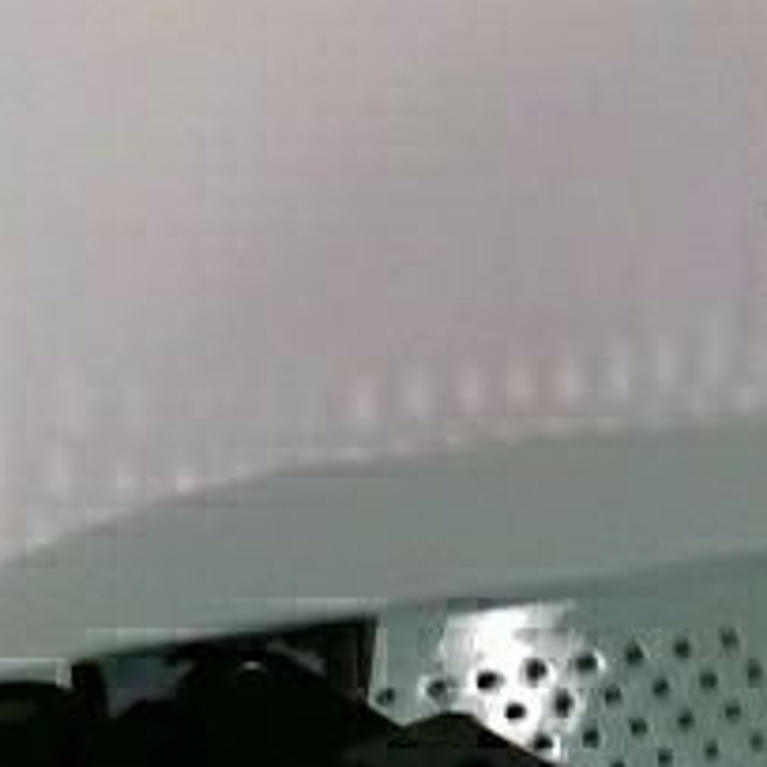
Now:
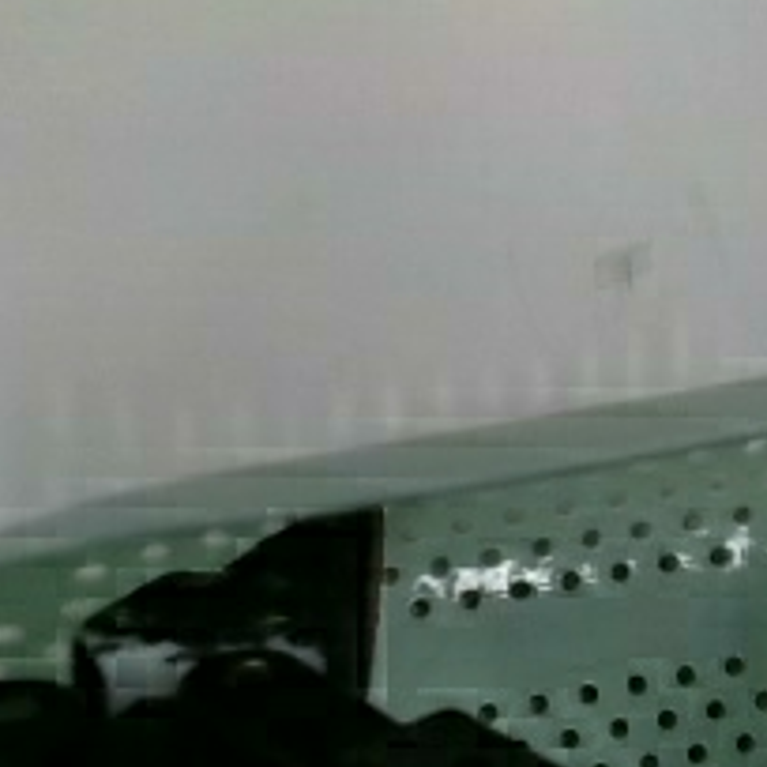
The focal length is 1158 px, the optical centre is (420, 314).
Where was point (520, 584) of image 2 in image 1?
out of view
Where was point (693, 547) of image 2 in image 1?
out of view
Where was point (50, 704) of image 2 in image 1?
on the gripper
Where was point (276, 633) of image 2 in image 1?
on the gripper
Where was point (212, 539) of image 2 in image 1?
out of view
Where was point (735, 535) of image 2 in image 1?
out of view
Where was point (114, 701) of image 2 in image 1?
on the gripper
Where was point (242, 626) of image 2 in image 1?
on the gripper
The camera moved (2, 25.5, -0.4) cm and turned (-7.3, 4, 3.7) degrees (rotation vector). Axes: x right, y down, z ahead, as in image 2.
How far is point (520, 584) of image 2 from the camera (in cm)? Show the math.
Same point in image 1: out of view, so can't triangulate
Depth ~ 20.0 cm
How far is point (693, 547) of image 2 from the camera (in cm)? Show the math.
Same point in image 1: out of view, so can't triangulate
Depth ~ 19.8 cm
